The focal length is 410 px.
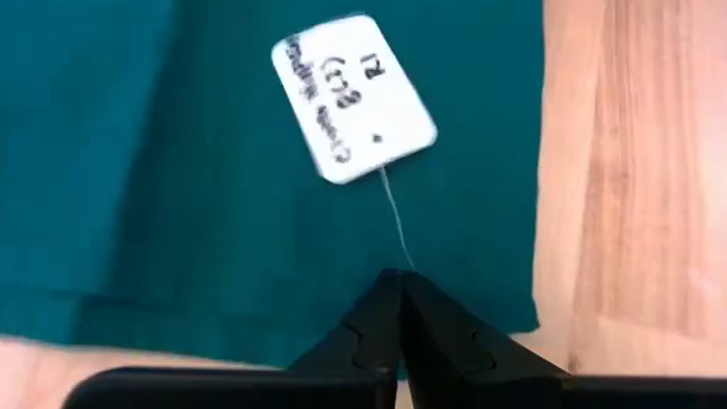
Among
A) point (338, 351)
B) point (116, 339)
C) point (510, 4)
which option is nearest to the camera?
point (338, 351)

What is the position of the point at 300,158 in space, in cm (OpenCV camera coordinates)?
(-1.9, -1.4, 12.2)

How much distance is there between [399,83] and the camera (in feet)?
0.411

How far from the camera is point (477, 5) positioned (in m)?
0.135

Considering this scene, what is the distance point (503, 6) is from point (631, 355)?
0.112 m

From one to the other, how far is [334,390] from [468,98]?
11.0 cm

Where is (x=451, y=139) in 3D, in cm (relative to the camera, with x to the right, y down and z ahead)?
(2.6, -1.9, 12.4)

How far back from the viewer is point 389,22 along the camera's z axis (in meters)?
0.132

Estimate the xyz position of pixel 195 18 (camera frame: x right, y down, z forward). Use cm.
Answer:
(-5.4, -5.9, 13.1)

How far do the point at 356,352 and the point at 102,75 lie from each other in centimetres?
11.9

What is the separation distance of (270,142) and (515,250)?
0.257 ft

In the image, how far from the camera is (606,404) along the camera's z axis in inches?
1.37

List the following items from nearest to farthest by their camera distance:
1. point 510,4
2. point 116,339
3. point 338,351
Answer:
1. point 338,351
2. point 116,339
3. point 510,4

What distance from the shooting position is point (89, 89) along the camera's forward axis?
12.5 centimetres

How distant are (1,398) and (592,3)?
21.2 centimetres

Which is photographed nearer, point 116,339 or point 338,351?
point 338,351

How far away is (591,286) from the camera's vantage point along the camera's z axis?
115mm

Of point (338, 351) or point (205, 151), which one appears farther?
point (205, 151)

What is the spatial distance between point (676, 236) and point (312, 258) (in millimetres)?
106

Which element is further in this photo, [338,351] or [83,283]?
[83,283]

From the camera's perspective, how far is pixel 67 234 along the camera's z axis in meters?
0.114

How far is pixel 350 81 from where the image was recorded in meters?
0.125

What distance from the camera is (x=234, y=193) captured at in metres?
0.120
